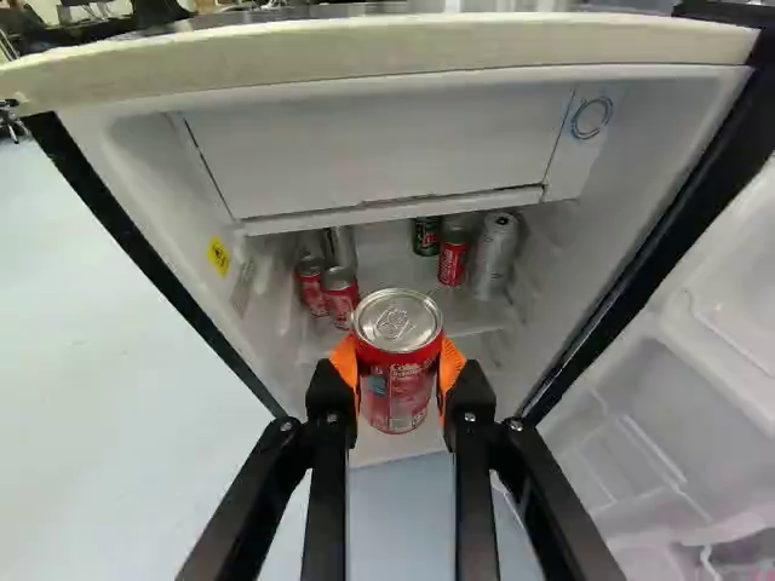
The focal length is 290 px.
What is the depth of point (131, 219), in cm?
19.6
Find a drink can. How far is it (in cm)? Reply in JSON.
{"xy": [396, 321], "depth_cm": 18.8}
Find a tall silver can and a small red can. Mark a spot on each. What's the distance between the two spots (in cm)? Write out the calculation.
Tall silver can: pixel (497, 245), depth ≈ 45.9 cm
Small red can: pixel (310, 266), depth ≈ 47.9 cm
Difference across the image ≈ 30.3 cm
Depth difference = 47.9 - 45.9 = 2.0 cm
Distance = √(difference across the image² + depth difference²) = √(30.3² + 2.0²) = 30.4 cm
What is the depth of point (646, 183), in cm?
25.8
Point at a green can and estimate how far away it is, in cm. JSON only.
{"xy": [426, 241], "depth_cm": 60.3}
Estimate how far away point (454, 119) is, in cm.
24.7
